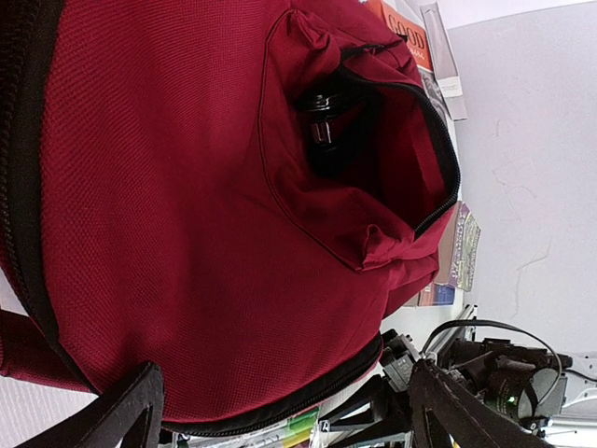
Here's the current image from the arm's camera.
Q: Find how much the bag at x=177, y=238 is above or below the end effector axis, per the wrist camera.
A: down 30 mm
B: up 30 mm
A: B
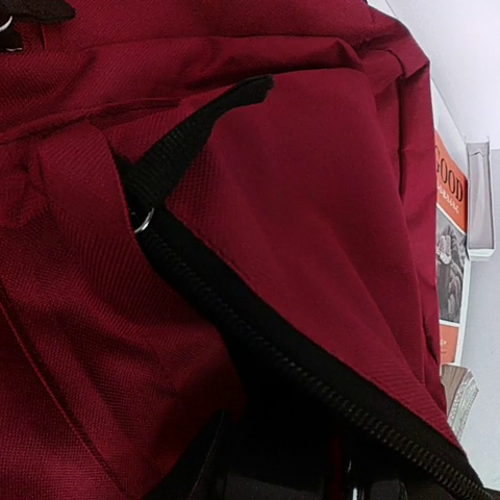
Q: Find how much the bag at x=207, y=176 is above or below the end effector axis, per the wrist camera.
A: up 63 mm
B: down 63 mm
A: A
